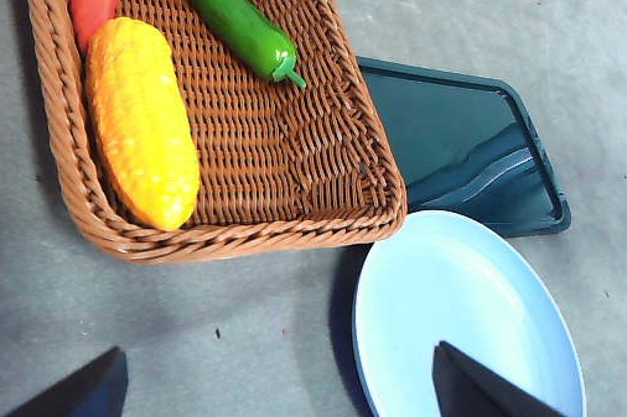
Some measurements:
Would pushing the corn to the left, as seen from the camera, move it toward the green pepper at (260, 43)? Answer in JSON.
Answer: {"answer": "no"}
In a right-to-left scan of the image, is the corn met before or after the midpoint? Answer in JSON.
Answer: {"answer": "after"}
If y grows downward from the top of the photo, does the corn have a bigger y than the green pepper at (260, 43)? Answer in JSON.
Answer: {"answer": "yes"}
